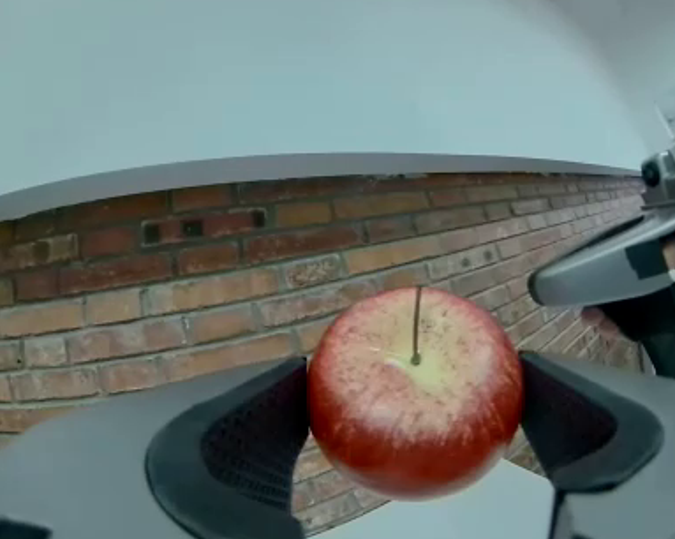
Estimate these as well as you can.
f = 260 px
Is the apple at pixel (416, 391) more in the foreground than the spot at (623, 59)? Yes
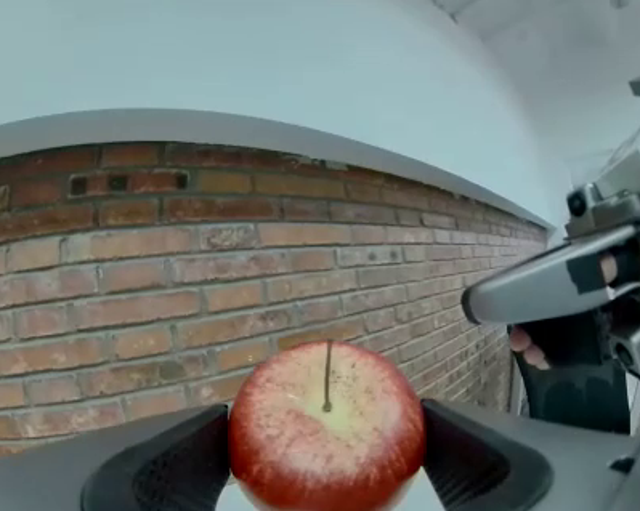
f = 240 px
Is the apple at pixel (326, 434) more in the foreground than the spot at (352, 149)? Yes
